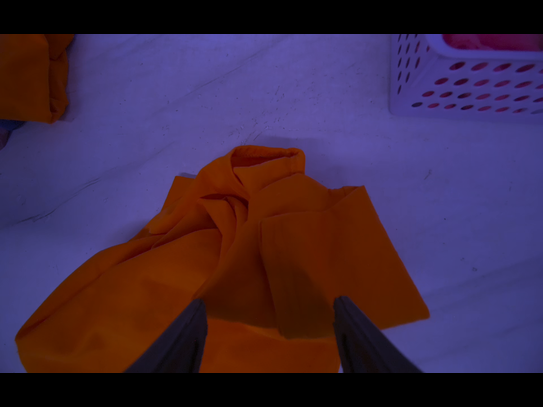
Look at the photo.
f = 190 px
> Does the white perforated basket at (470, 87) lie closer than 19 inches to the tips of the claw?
yes
